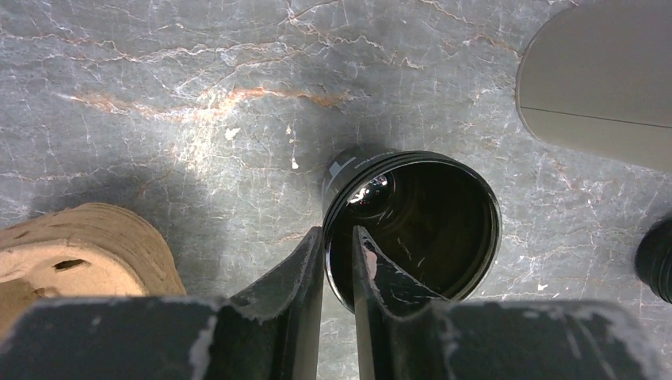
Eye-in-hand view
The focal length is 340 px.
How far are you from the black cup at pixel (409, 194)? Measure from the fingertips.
about 7.9 cm
